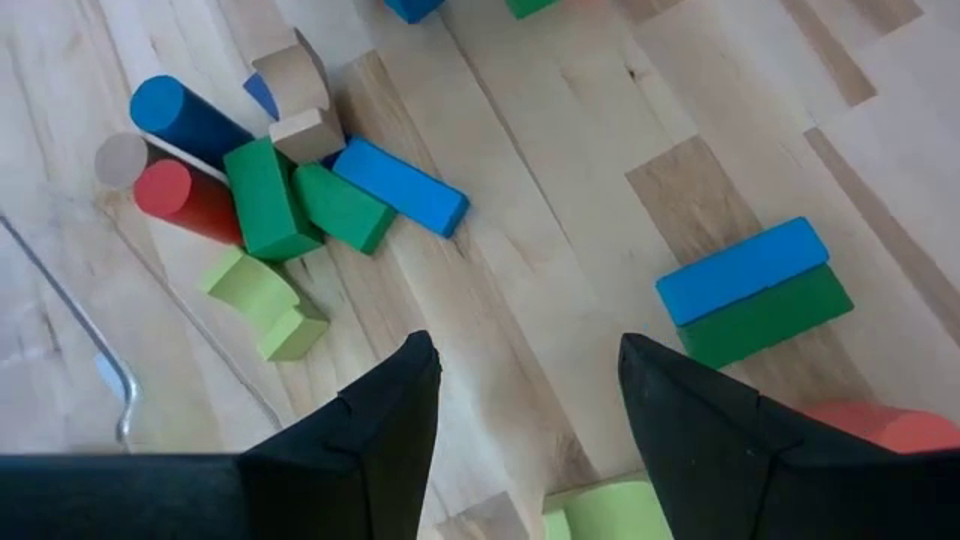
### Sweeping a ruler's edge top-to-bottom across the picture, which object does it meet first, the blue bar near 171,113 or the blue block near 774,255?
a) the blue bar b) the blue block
a

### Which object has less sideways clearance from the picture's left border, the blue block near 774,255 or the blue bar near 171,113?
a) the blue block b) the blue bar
b

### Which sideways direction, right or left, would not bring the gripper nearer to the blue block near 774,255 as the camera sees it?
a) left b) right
a

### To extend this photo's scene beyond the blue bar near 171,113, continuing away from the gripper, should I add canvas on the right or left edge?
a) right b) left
b

